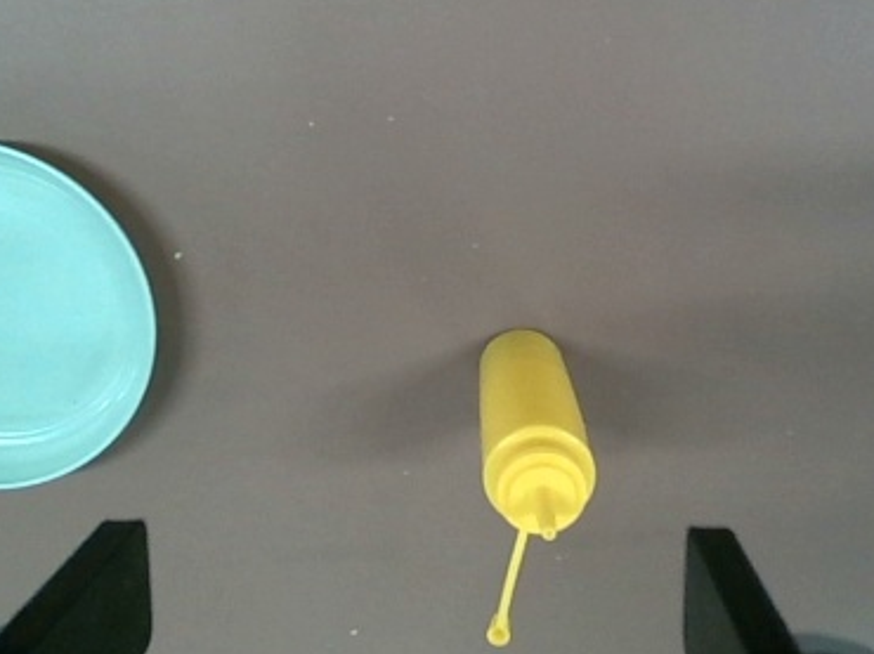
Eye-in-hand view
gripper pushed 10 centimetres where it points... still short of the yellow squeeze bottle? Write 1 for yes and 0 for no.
1
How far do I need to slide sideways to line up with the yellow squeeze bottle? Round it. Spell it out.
four centimetres to the right
